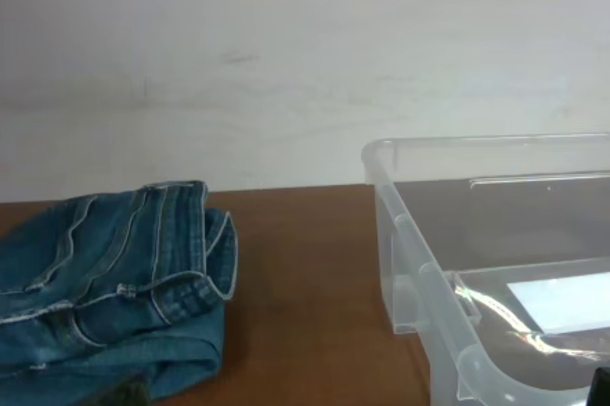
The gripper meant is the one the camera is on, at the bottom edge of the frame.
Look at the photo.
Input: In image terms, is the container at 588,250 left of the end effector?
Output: No
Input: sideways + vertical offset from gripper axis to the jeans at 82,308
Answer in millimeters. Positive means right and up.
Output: -186, -95
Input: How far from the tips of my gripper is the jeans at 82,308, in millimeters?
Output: 266
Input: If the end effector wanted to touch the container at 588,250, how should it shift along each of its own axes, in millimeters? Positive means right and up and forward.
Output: 218, -142, 333
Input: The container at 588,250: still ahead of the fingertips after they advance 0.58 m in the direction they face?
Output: No
